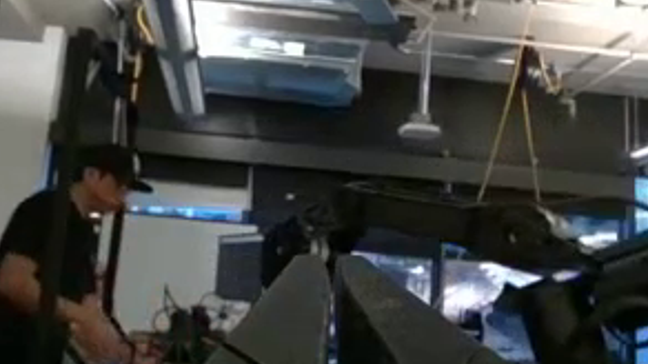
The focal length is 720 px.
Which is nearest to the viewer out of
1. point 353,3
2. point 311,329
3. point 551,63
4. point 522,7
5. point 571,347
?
point 311,329

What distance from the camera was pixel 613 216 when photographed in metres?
4.78

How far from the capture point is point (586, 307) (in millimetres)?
581

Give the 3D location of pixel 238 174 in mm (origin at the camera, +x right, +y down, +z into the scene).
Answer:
(-572, -54, 4818)

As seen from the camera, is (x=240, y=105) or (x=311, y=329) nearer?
(x=311, y=329)

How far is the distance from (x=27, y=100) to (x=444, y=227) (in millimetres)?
4003

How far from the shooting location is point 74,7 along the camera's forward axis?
4118mm

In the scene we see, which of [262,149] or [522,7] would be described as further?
[262,149]

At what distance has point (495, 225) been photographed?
633 mm

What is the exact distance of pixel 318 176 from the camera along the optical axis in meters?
4.82

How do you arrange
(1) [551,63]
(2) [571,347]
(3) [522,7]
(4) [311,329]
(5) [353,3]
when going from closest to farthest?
(4) [311,329] < (2) [571,347] < (5) [353,3] < (3) [522,7] < (1) [551,63]

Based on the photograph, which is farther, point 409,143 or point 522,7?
point 409,143

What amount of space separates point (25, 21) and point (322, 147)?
6.583 feet

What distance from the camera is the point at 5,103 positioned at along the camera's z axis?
4.13 meters

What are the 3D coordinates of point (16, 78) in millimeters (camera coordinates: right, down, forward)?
(-1827, -614, 4201)

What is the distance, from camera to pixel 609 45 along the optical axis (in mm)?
4237

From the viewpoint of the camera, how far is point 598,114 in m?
4.91

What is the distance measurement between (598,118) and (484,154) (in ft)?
2.60

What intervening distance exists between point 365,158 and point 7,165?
2217 millimetres

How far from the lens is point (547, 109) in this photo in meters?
4.92

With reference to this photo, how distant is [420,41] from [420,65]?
1.297 feet

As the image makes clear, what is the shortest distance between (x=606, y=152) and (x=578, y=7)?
1305mm

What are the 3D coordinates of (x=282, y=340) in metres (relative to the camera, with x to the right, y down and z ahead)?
(-0.004, 0.017, 0.077)
